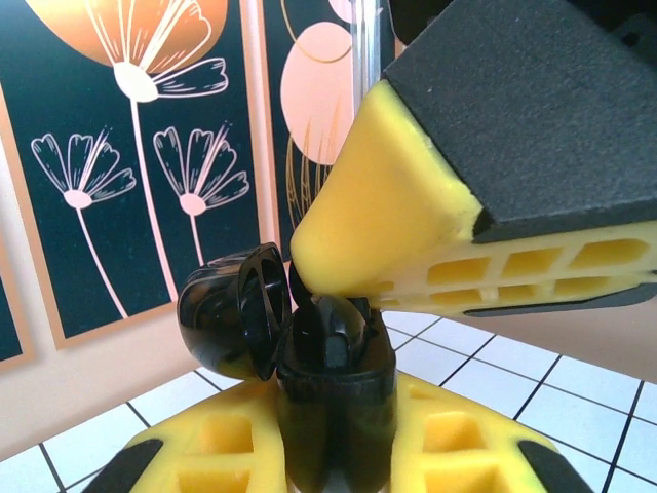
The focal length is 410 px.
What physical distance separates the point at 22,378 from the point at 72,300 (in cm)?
10.0

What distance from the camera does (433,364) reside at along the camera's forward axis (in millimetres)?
604

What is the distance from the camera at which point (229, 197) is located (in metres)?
0.632

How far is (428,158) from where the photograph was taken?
0.205ft

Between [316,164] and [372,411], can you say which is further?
[316,164]

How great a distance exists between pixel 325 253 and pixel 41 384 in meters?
0.550

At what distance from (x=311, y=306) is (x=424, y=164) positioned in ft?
0.097

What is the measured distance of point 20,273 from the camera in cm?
44.8

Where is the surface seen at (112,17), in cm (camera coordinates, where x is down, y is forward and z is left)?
(-27.2, 47.4, 25.3)

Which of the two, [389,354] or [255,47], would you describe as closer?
[389,354]

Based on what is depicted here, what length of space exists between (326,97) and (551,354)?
57.6cm

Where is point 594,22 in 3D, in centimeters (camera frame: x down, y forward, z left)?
(-3.5, 6.2, -4.1)

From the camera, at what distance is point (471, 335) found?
0.684 m

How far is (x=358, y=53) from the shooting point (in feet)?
2.554

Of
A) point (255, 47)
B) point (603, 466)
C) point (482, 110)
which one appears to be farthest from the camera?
point (255, 47)

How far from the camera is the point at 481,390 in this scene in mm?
540

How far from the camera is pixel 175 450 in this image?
0.061 m
